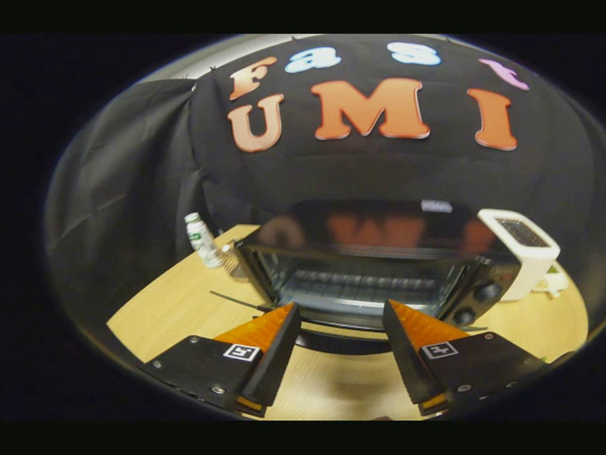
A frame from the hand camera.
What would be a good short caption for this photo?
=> Gripper facing a toaster oven
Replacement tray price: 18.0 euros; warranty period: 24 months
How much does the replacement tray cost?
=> 18.0 euros
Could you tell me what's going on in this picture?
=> A fisheye view shows a two-fingered gripper in front of a dark toaster oven on a wooden table, with a black cloth backdrop decorated with colourful letters.
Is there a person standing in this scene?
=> No, there is no person in view.
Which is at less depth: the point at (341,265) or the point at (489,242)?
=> the point at (489,242)
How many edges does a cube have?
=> 12 edges
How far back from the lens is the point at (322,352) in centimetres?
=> 26.7 cm
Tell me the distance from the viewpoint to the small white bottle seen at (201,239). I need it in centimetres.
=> 57.8 cm
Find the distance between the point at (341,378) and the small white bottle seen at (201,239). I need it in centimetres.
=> 54.7 cm
